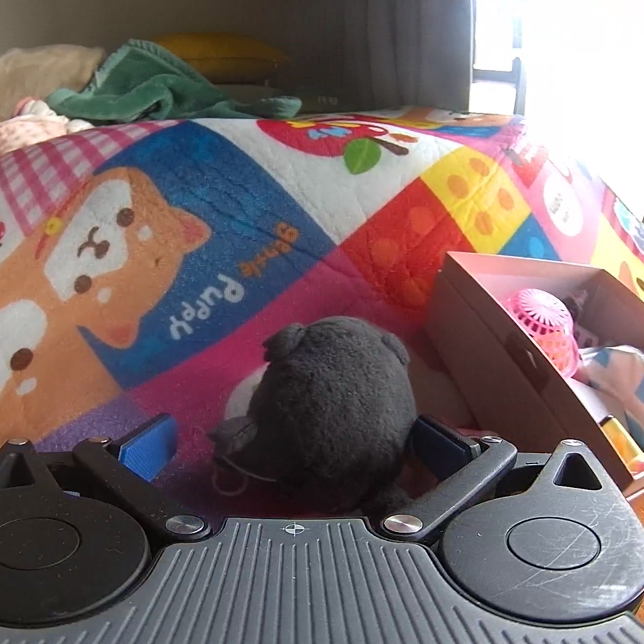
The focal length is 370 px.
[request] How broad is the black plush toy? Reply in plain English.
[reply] The true width of the black plush toy is 6.1 cm.
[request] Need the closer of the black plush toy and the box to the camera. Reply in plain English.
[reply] For the black plush toy versus the box, closer to the camera is the black plush toy.
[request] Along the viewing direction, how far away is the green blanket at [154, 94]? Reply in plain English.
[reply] From the viewpoint of this photo, the green blanket is 57.9 cm away.
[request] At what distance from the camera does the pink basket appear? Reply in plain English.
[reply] The distance from the camera to the pink basket is 19.9 cm.
